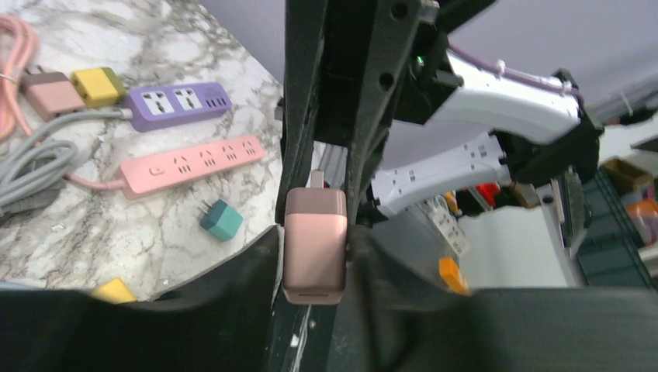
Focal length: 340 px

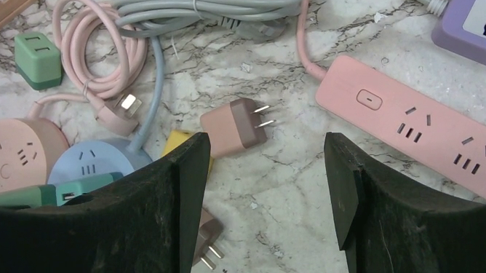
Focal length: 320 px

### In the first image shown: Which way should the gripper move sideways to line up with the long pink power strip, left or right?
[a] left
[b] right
[a] left

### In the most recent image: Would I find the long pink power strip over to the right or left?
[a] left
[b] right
[b] right

